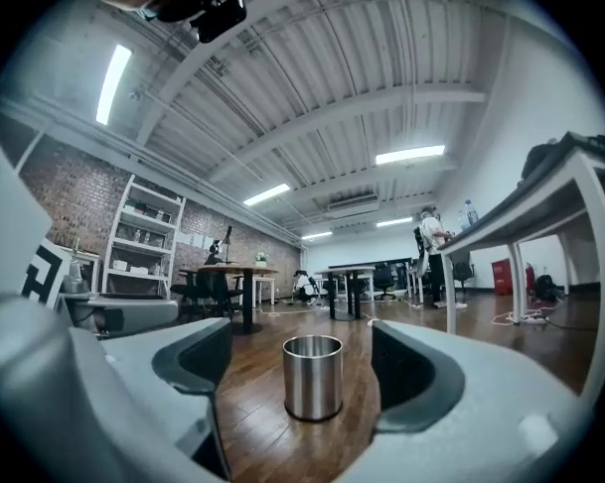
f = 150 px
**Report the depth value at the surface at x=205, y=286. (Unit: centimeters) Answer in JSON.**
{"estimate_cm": 177.9}

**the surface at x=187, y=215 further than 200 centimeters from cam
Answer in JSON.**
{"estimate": true}

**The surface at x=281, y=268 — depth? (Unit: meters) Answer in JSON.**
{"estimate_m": 5.617}

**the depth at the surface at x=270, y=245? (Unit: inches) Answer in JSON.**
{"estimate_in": 204.8}

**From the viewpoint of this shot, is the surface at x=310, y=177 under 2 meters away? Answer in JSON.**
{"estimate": false}

